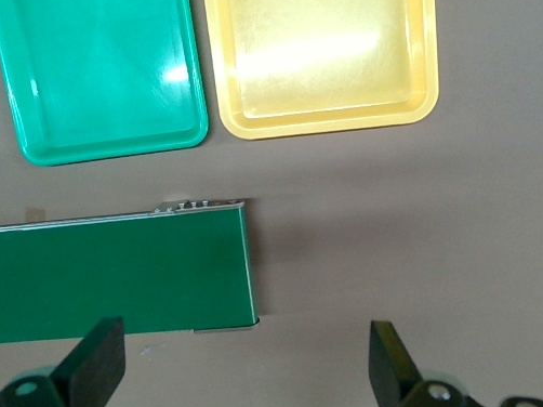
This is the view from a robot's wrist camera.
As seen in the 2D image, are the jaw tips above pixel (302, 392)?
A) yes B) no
A
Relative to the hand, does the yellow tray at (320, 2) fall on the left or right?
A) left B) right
B
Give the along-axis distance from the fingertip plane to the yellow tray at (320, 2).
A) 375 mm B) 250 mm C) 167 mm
A
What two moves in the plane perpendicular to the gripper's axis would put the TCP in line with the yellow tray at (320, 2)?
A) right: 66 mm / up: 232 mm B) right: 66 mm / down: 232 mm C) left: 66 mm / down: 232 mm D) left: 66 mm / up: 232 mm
A
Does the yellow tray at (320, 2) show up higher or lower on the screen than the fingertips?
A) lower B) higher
B
